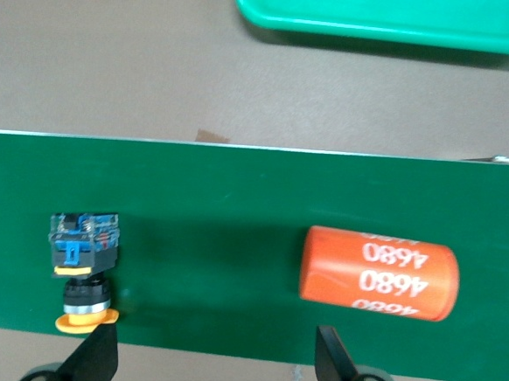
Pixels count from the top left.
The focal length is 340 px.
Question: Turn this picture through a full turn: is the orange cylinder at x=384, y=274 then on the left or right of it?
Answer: right

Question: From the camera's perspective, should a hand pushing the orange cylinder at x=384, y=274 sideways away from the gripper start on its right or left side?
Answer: left

